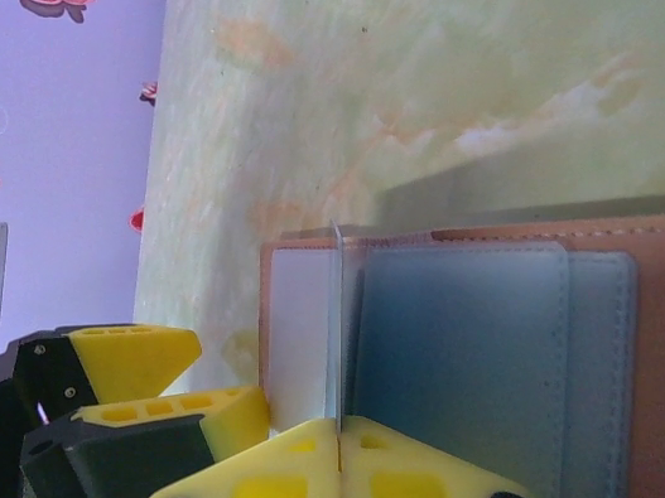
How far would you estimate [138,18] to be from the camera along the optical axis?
0.67m

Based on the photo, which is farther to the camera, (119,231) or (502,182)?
(119,231)

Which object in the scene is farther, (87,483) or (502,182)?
(87,483)

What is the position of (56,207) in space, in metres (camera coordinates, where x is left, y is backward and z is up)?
(0.346, -0.609, 0.052)

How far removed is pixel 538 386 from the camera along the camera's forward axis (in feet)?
0.27

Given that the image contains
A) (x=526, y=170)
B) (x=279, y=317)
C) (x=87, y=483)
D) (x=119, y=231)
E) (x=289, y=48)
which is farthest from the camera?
(x=119, y=231)

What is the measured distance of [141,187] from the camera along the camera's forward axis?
0.66m

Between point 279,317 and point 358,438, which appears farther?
point 279,317

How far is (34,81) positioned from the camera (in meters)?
0.61

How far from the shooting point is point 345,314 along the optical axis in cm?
12.9

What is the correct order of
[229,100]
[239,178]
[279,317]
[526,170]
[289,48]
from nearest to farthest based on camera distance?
[526,170], [279,317], [289,48], [239,178], [229,100]

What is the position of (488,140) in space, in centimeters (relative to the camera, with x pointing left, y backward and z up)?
(-3.4, -10.5, 2.3)

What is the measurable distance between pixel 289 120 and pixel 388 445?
0.510ft

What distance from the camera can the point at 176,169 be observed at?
42.4 centimetres

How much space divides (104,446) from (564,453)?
4.50 inches

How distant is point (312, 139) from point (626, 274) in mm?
131

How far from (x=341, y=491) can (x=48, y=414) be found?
22.3cm

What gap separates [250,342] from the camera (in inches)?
8.60

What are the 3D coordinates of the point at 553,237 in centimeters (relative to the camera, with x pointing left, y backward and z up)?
(-3.8, -8.5, 0.2)

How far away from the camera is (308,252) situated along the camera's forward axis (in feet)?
0.50

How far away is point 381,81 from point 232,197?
140 mm

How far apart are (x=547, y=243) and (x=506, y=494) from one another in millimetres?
41

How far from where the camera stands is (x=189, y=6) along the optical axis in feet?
1.49
